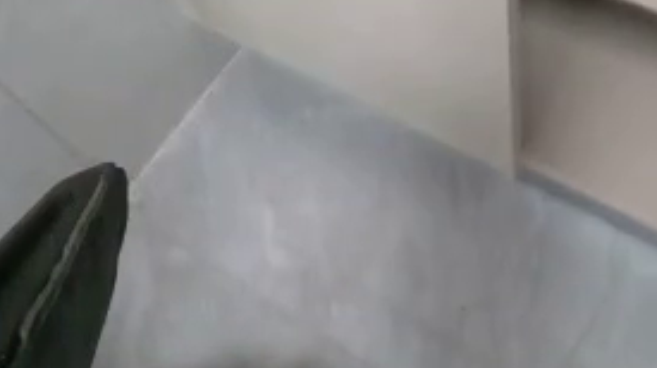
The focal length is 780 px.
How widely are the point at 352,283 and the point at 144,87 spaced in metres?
0.333

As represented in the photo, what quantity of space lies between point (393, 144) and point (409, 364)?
26.6 cm

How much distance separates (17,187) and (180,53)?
0.244 m

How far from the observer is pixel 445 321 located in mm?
846

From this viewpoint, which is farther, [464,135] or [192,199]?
[192,199]

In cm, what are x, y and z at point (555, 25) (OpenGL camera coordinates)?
(22.8, 15.9, -78.0)

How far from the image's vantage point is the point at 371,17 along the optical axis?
635mm

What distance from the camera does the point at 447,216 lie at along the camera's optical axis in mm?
893

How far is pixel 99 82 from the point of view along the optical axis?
874 millimetres

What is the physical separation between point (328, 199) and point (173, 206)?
0.650ft

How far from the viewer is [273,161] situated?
97.6cm

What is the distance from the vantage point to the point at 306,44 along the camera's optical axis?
29.87 inches

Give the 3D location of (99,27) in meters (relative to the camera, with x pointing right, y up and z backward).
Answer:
(-0.239, 0.163, -0.839)

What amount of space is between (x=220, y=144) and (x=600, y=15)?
483mm

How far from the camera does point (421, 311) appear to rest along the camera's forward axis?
85.6 cm

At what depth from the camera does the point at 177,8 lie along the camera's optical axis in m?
0.914

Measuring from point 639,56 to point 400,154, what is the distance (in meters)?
0.304

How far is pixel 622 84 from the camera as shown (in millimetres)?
733

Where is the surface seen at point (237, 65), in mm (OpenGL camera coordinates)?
(-118, 155, -1049)
